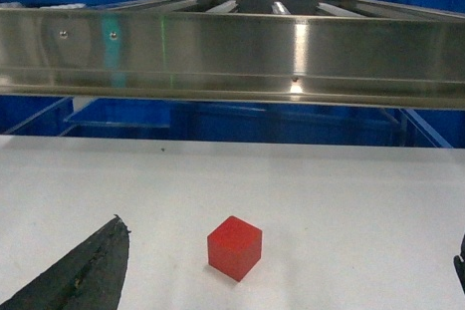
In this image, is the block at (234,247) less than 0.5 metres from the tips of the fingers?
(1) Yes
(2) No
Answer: 1
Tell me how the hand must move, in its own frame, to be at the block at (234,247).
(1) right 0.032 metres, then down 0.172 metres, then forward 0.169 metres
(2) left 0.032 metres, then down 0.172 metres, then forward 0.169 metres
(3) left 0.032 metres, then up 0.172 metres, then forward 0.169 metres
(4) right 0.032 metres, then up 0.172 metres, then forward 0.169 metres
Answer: 2
